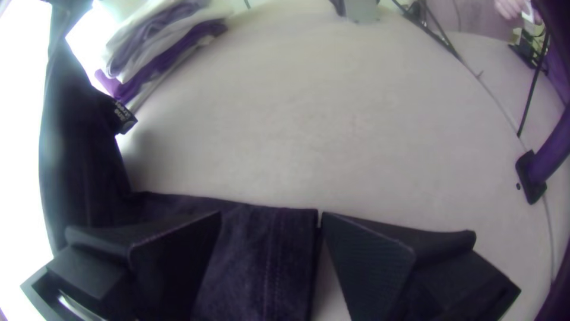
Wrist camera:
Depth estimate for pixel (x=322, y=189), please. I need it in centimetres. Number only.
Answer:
14.3
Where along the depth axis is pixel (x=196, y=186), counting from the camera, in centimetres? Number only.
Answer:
18.4
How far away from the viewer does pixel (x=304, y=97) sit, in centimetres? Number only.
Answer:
19.4
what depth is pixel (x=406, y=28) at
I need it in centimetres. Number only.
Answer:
20.6
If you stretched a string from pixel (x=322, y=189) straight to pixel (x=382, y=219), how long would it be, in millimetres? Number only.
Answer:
48
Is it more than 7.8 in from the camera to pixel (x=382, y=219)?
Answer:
No.
